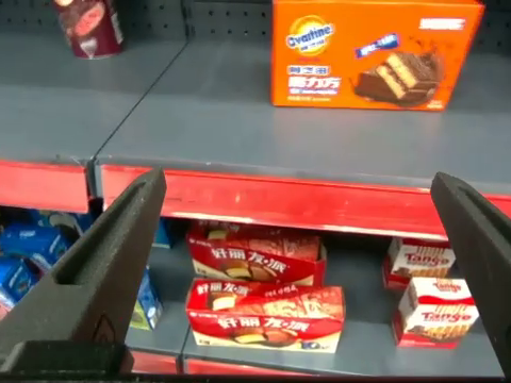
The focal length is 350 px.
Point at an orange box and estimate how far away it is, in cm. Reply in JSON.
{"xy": [377, 53], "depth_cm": 32.5}
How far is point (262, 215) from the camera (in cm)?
29.6
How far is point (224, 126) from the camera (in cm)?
34.6
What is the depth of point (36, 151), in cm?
31.9
